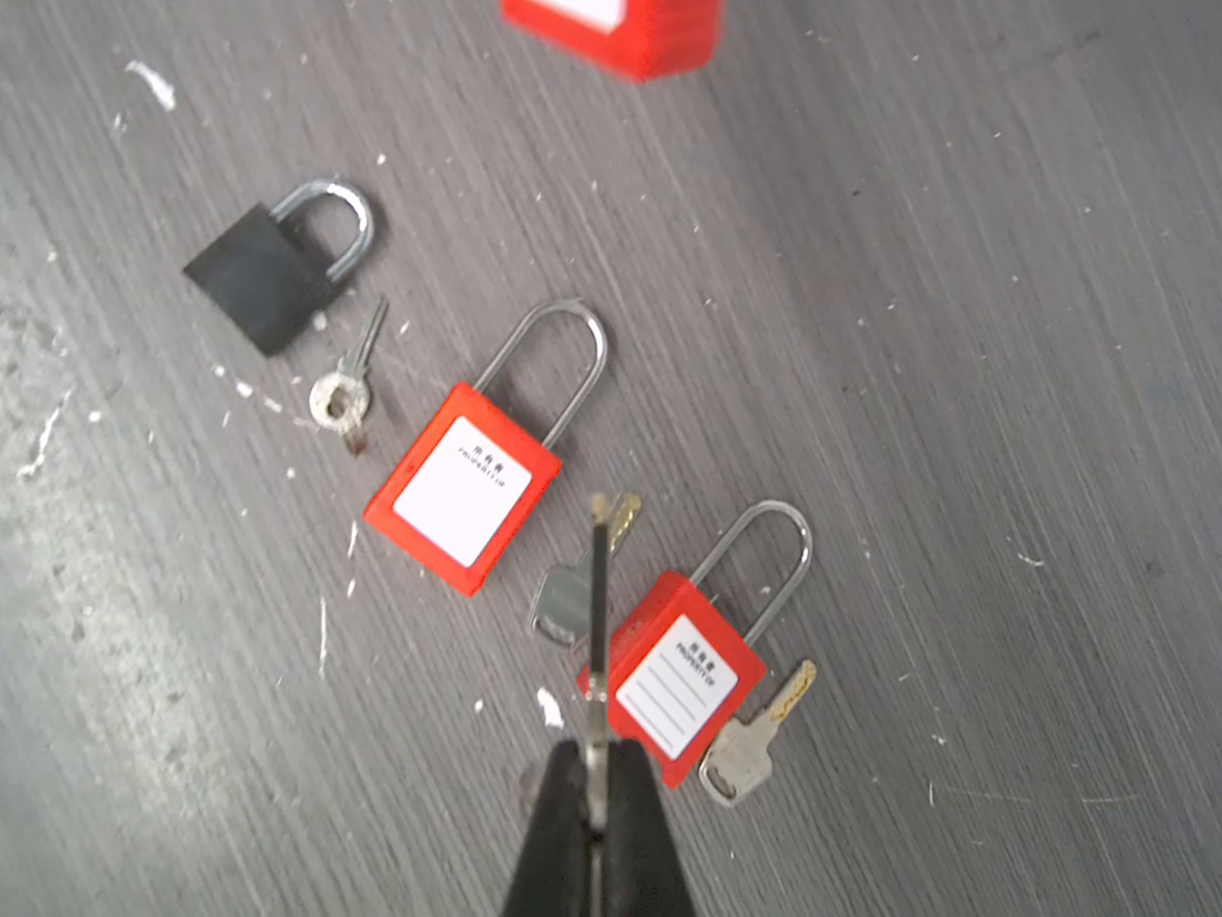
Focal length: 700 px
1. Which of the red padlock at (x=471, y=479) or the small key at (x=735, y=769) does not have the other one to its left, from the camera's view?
the red padlock
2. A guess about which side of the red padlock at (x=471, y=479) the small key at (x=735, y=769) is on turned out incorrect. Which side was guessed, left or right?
left
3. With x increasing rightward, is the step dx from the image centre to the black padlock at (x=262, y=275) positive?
no
